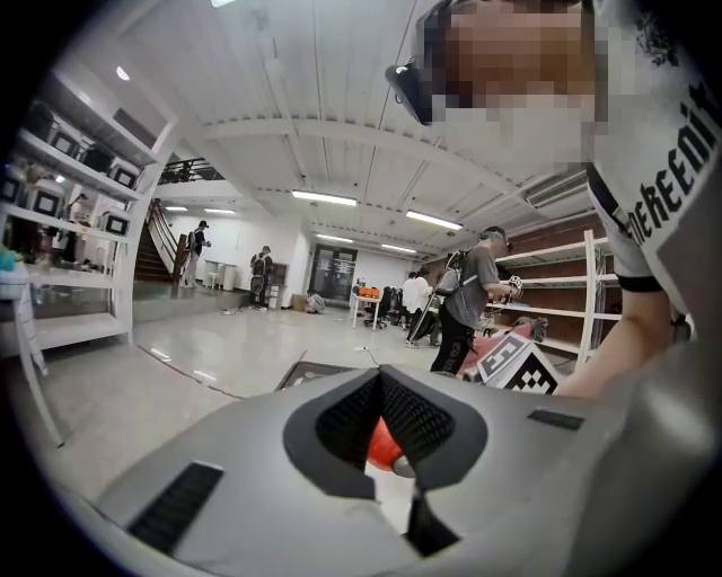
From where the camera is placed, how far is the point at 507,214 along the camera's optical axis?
2.665 meters

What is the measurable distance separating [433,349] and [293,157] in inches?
163.47

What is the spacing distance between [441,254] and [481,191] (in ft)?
8.147

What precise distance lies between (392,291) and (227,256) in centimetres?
482.6

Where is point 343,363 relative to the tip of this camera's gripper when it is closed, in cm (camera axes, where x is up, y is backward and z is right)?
(-87.4, -184.7, -29.2)

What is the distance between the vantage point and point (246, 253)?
4083 mm

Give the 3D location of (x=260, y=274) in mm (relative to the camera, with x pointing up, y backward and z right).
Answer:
(322, -3755, -2614)

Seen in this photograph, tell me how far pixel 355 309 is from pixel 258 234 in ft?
10.988

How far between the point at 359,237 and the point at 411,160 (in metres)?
2.817

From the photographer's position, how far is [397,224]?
4.206m

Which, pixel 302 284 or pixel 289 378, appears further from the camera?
pixel 302 284

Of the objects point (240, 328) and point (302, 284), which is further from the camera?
point (302, 284)

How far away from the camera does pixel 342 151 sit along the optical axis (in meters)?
2.114

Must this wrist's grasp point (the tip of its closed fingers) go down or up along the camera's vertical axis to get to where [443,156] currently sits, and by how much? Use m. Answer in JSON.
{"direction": "up", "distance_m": 1.728}

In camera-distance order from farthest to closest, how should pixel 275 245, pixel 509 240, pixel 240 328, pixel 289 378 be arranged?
pixel 275 245
pixel 509 240
pixel 240 328
pixel 289 378

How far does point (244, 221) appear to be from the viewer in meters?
4.004

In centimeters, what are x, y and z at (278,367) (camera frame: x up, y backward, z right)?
(-85.2, -157.8, -93.7)

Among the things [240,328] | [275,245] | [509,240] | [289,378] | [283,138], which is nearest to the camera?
[289,378]

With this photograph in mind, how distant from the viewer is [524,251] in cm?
261.5

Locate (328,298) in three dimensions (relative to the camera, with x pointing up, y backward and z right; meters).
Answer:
(-0.305, -4.813, -1.094)

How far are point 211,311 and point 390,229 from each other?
15.153ft

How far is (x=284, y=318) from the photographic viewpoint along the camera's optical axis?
3.423 m

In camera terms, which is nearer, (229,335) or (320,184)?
(229,335)

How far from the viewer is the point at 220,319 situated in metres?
2.387

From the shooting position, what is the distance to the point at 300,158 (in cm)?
212.4

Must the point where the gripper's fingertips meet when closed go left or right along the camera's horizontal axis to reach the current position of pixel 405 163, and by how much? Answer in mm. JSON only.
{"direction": "right", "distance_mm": 575}

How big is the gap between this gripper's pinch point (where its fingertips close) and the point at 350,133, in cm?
240.4
